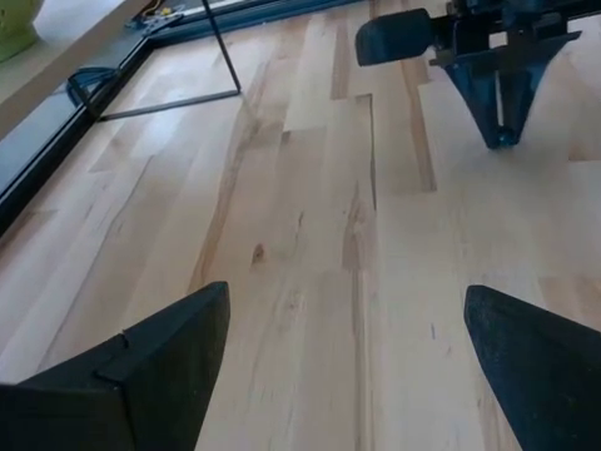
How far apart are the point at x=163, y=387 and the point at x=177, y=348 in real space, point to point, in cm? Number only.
0.7
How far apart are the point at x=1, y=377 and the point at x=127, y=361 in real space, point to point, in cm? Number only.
26.8
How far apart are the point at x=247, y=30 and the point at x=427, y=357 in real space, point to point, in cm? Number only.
58.0
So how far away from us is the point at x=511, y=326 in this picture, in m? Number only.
0.084
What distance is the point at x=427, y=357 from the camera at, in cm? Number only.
19.7
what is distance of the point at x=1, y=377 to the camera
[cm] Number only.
26.2
